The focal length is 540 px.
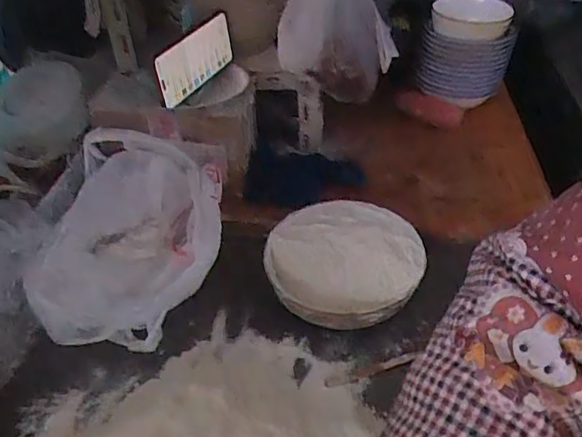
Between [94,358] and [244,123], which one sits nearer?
[94,358]

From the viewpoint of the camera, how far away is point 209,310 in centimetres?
66.1

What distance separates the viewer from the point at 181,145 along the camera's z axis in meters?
0.719

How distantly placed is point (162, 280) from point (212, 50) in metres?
0.311

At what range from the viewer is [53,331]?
593mm

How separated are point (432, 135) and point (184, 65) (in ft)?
1.572

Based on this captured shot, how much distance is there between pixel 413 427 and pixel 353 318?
11.95 inches

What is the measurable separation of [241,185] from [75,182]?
8.77 inches

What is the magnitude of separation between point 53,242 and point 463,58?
67.5cm

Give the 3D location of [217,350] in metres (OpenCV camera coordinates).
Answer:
(-0.085, 0.151, 0.618)

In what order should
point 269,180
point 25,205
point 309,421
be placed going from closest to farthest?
point 309,421 < point 25,205 < point 269,180

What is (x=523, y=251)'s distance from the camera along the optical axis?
29.8 cm

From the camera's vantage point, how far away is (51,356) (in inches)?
23.24

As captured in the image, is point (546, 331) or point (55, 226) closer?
point (546, 331)

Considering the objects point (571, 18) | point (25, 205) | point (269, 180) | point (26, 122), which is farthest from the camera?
point (571, 18)

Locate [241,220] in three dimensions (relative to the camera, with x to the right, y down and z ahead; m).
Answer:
(-0.069, 0.003, 0.761)

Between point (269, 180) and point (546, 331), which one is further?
point (269, 180)

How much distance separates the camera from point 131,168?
71.9 centimetres

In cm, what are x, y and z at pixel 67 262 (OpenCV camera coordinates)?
(-25.6, 5.0, 62.0)

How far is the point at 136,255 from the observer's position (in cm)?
67.5

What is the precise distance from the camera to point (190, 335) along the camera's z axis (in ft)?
2.085

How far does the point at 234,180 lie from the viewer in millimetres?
775
